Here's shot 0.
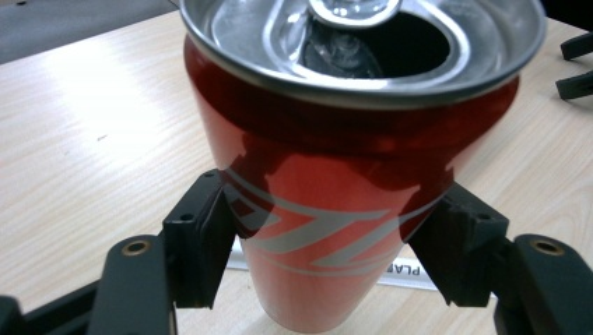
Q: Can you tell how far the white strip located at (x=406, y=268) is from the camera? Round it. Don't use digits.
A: twenty-one centimetres
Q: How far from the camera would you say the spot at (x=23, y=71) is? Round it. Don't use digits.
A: thirty-five centimetres
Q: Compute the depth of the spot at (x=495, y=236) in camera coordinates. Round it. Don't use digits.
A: seven centimetres
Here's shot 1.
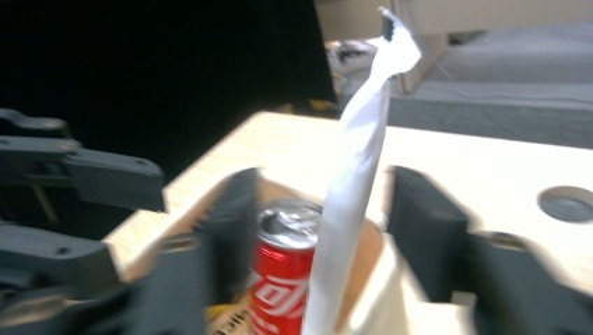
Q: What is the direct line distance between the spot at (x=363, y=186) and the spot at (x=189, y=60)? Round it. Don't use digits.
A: one hundred twenty-five centimetres
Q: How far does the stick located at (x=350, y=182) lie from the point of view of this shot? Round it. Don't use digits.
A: nine centimetres
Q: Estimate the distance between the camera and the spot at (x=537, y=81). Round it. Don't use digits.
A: one hundred forty-six centimetres
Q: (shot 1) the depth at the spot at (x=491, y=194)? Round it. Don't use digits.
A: thirty-three centimetres
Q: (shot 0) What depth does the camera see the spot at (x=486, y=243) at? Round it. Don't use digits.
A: seven centimetres
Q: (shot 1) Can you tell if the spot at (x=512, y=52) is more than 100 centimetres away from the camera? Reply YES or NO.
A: YES
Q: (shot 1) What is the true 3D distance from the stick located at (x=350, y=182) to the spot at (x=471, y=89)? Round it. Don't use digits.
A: one hundred seventy-nine centimetres
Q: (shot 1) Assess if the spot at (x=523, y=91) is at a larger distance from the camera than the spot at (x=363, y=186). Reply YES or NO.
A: YES
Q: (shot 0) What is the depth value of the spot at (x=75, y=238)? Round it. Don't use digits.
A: twenty-three centimetres
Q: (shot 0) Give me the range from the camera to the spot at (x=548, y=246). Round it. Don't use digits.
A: six centimetres
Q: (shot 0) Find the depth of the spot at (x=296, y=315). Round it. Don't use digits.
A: eleven centimetres
